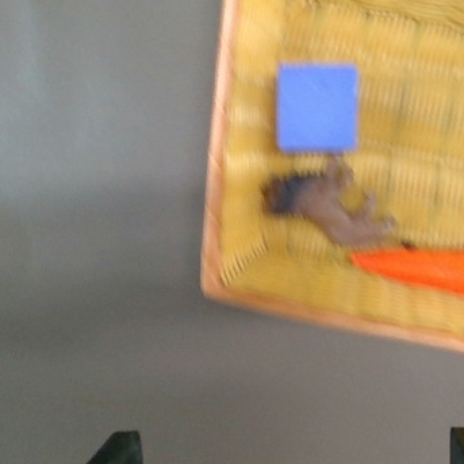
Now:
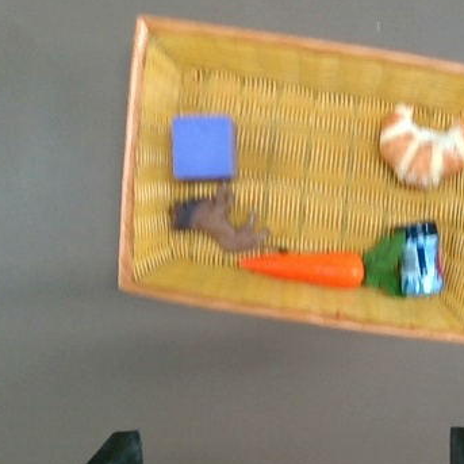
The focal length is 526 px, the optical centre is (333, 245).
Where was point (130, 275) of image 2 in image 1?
[216, 276]
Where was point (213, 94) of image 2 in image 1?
[325, 31]
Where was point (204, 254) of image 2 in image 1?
[306, 247]
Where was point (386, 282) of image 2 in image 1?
out of view
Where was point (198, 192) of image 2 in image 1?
[303, 166]
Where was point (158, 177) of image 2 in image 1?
[253, 145]
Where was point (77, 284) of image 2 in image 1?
[146, 276]
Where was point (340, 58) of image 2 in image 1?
out of view
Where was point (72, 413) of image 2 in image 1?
[140, 426]
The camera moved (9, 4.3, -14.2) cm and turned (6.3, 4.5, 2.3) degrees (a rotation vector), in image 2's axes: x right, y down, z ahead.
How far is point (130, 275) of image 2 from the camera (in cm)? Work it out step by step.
Match in image 1: (216, 276)
Lens distortion: small
Without the rotation = (216, 276) rotated by (-6.3, -4.5, -2.3) degrees = (172, 342)
Disparity in y = 342 - 275 = 67 px
Pixels from centre = 342 - 245 = 97 px
Depth = (focal length · move down - pixels from centre · move ahead) / disparity = (526 · 4.3 - 97 · (-14.2)) / 67 = (2261.8 - (-1377.4)) / 67 = 3639.2 / 67 = 54.3 cm
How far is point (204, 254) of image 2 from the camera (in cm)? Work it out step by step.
Match in image 1: (306, 247)
Lens distortion: small
Without the rotation = (306, 247) rotated by (-6.3, -4.5, -2.3) degrees = (265, 307)
Disparity in x = 265 - 204 = 61 px
Pixels from centre = 265 - 333 = -68 px
Depth = (focal length · move right - pixels from centre · move ahead) / disparity = (526 · 9 - (-68) · (-14.2)) / 61 = (4734 - 965.6) / 61 = 3768.4 / 61 = 61.8 cm
